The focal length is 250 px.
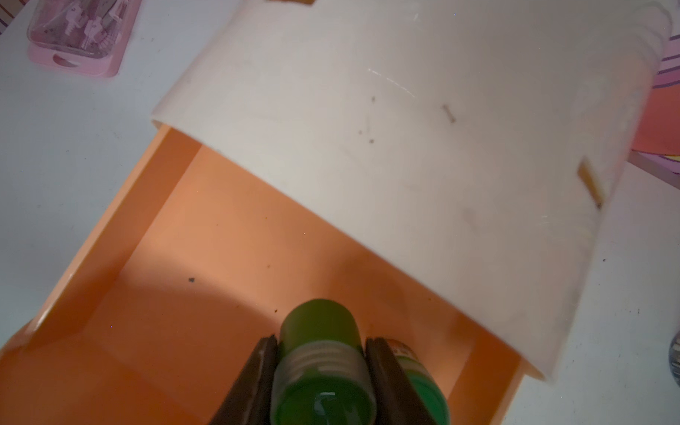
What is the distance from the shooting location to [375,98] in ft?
0.284

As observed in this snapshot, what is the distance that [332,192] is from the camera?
0.263 ft

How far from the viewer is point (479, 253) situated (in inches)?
3.34

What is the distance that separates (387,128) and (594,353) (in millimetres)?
445

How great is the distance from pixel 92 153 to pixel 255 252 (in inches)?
12.84

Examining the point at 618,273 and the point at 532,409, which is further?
the point at 618,273

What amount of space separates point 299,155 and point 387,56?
0.047 metres

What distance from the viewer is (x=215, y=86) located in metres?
0.088

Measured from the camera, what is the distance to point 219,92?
0.285ft

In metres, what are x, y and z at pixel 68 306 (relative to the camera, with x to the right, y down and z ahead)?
(-0.120, 0.039, 0.104)

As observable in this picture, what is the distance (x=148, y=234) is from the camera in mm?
129

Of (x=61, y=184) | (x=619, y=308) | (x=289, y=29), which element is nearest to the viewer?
(x=289, y=29)

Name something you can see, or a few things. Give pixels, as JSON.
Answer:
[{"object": "green paint can", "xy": [318, 324]}]

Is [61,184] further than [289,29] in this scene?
Yes

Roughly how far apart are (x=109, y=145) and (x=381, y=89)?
0.379 meters

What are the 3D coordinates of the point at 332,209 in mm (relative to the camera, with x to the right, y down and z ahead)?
(-3, -1, 80)

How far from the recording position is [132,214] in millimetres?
116

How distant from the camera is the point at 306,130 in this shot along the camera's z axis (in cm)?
8.2
